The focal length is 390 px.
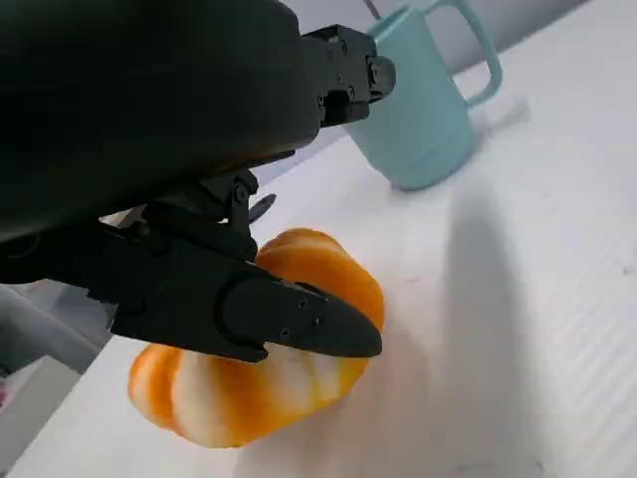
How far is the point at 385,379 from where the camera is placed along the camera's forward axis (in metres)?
0.19

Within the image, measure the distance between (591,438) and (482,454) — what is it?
0.115 feet

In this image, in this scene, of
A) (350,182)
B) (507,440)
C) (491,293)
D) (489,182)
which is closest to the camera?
(507,440)

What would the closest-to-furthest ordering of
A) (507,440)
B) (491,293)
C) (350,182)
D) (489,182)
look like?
(507,440) < (491,293) < (489,182) < (350,182)

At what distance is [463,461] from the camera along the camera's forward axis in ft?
0.46

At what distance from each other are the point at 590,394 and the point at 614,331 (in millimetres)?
28

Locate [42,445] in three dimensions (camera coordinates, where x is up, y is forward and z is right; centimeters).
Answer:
(-23.4, 44.1, -32.0)

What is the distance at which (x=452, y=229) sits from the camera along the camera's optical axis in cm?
25.1

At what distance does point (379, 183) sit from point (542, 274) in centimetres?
21.9

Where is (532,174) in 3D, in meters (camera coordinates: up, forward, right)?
(0.041, 0.239, 0.128)

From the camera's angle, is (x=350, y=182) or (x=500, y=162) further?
(x=350, y=182)

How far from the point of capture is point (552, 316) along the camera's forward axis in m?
0.16

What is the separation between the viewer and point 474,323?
185mm

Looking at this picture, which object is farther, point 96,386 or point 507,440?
point 96,386

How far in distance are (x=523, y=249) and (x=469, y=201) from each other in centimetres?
6.9

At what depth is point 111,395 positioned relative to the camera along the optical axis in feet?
1.37

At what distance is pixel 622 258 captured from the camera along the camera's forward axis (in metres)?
0.16

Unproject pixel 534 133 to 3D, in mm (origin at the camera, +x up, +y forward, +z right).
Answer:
(75, 271, 147)

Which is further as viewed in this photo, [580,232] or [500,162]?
[500,162]

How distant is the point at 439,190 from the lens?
297 millimetres

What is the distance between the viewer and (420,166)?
29.6 centimetres

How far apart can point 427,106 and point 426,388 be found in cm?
18.8

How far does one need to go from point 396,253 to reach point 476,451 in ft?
0.49
